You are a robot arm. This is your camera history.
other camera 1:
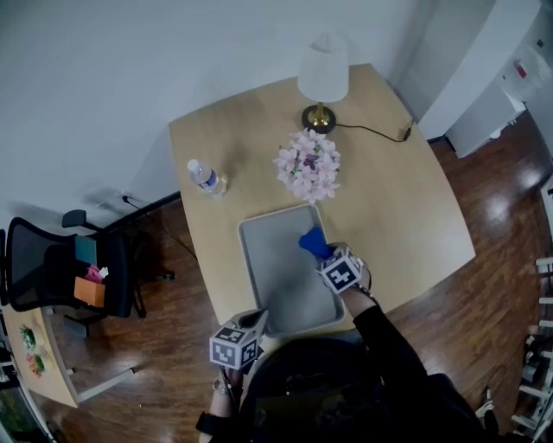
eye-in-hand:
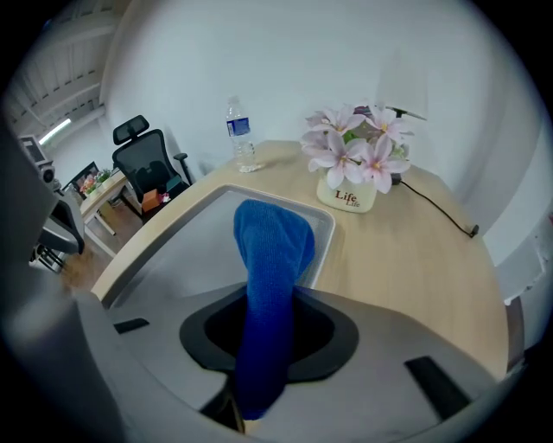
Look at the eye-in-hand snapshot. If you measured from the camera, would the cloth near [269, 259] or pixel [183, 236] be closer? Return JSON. {"estimate": "cloth near [269, 259]"}
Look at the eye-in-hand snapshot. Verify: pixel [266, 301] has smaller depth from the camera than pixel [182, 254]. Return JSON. {"estimate": true}
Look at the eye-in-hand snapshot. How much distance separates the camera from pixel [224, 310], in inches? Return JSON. {"estimate_in": 2.4}
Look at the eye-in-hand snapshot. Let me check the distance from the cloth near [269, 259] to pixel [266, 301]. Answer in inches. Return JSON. {"estimate_in": 1.1}
